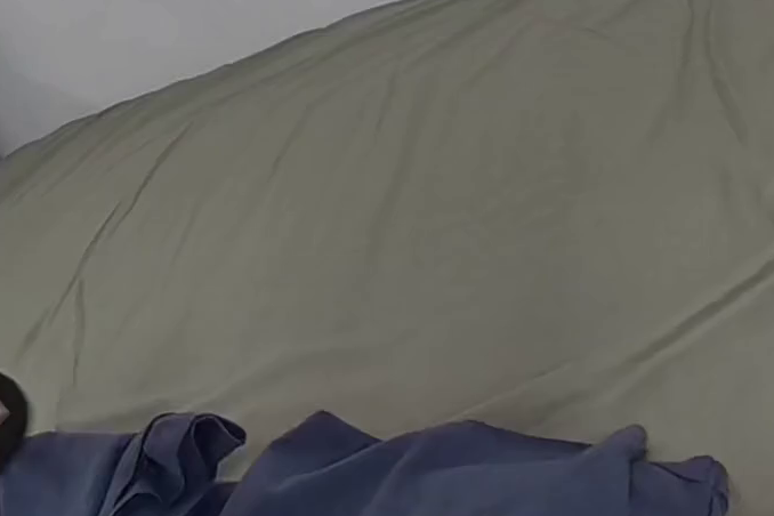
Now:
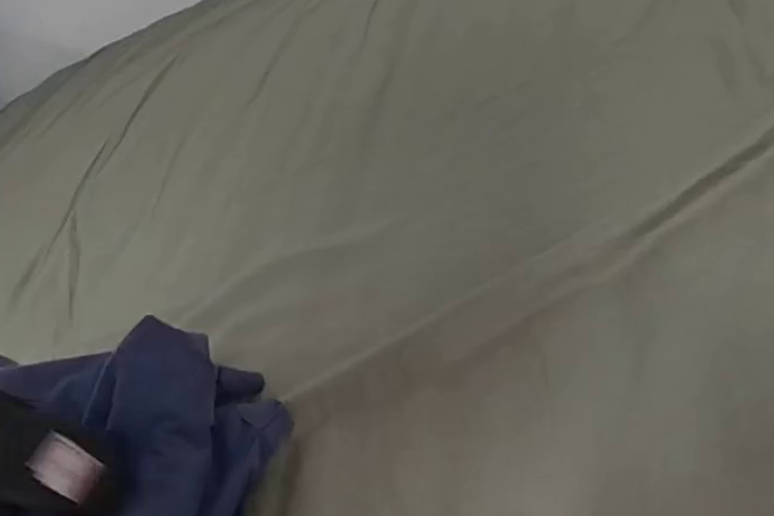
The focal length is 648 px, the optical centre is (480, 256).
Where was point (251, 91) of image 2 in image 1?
[263, 176]
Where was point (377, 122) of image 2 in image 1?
[387, 225]
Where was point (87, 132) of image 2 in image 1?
[96, 195]
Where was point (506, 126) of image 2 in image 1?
[513, 241]
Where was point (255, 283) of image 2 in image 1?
[262, 378]
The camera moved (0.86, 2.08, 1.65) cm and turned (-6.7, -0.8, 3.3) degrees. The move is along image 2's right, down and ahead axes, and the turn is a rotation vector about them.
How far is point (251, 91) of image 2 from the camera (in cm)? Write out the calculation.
Same point in image 1: (263, 176)
Lens distortion: too large to triangulate
Depth ~ 57.6 cm
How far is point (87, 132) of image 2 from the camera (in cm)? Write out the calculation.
Same point in image 1: (96, 195)
Lens distortion: too large to triangulate
Depth ~ 73.4 cm
